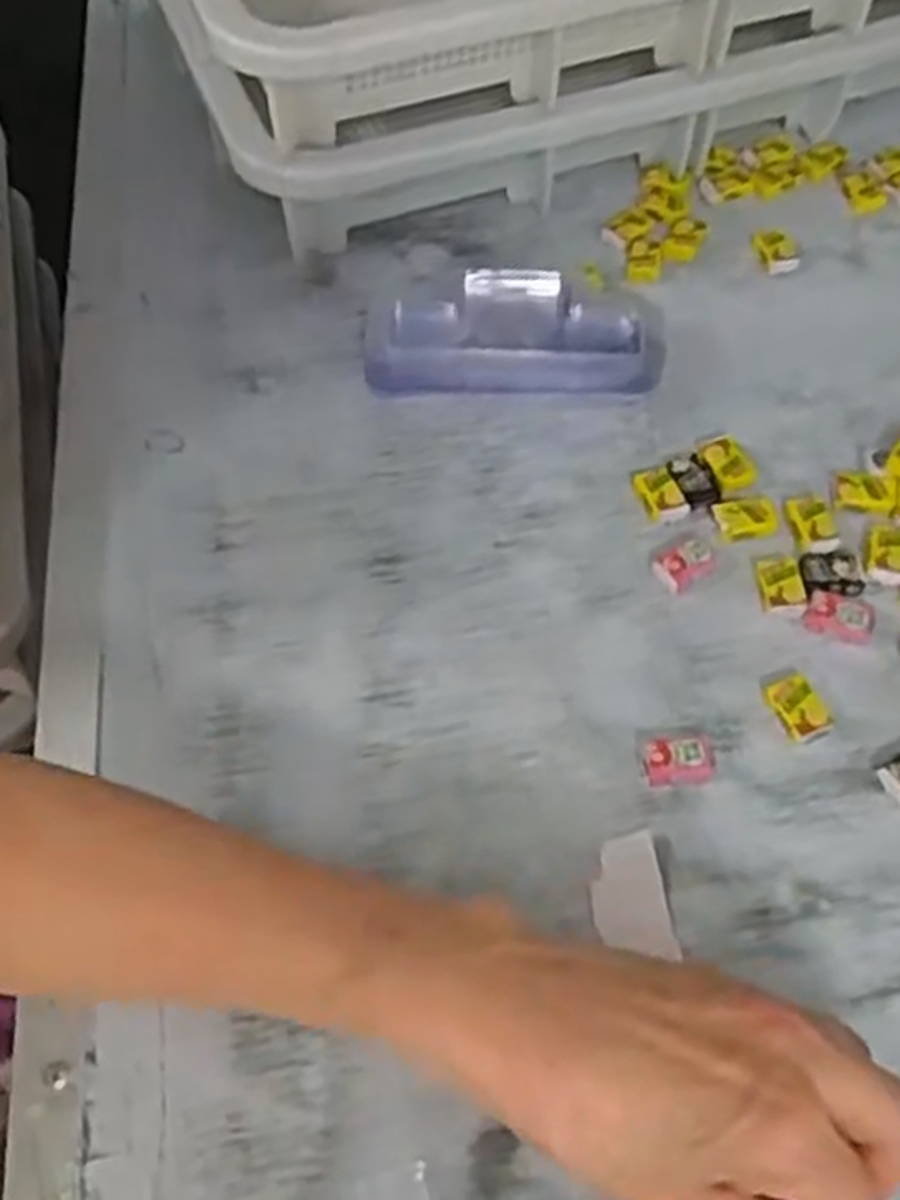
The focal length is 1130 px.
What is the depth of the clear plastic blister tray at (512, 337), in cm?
55.9
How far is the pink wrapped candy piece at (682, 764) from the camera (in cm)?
43.6
